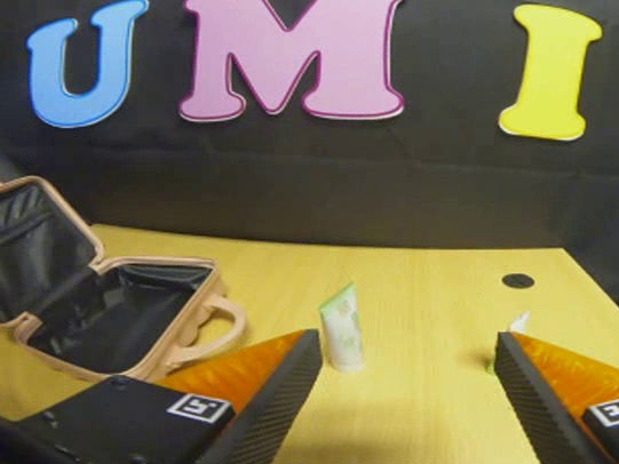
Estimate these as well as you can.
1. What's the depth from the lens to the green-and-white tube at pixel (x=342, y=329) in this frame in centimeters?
32.9
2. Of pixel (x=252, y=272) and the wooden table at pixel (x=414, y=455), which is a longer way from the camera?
pixel (x=252, y=272)
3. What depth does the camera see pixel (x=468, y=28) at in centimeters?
37.5
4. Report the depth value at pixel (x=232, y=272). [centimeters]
61.4
